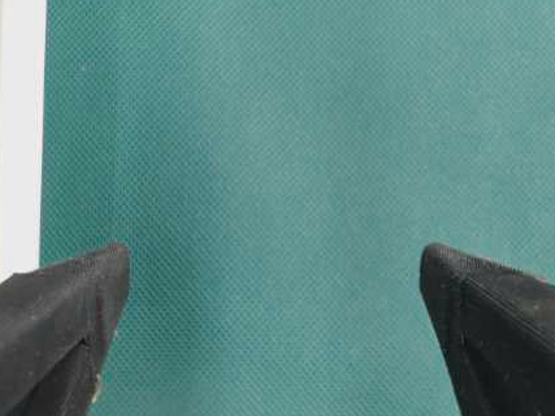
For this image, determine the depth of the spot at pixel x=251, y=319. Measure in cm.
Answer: roughly 22.4 centimetres
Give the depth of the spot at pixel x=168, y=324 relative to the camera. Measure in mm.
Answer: roughly 222 millimetres
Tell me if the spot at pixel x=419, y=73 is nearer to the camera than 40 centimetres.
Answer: yep
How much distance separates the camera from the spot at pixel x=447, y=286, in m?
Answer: roughly 0.148 metres
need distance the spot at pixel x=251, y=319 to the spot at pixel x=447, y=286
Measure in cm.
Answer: roughly 8.6 centimetres
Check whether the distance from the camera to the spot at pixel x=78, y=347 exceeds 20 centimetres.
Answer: nope
